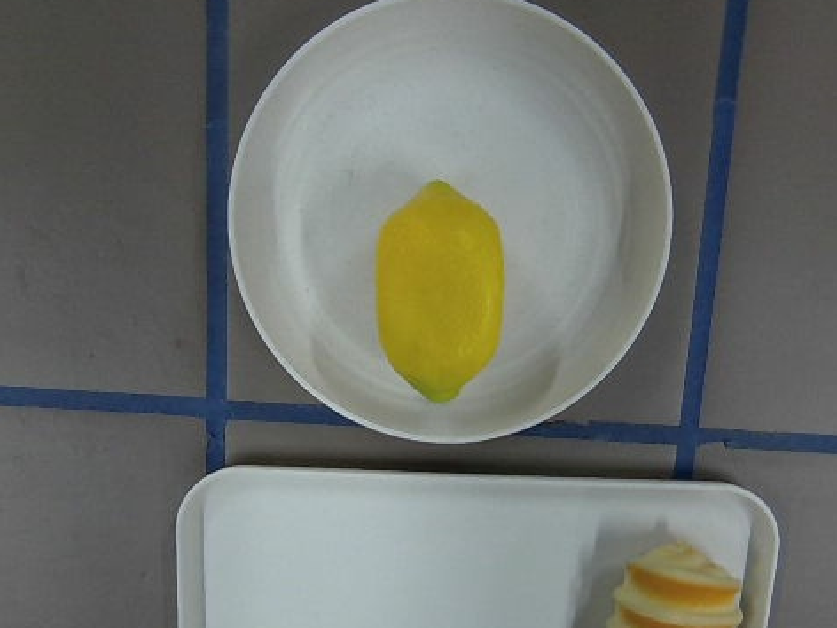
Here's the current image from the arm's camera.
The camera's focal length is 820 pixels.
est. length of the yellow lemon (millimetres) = 94
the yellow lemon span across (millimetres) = 53
